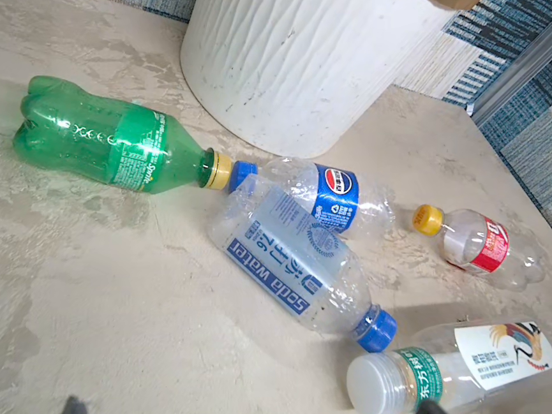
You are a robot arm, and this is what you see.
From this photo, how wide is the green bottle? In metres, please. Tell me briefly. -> 0.058 metres
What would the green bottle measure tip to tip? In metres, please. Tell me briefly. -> Around 0.142 metres, longest side.
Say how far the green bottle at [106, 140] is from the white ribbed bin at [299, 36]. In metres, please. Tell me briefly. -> Roughly 0.181 metres in a straight line.
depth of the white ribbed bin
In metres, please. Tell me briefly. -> 0.369 metres, roughly.
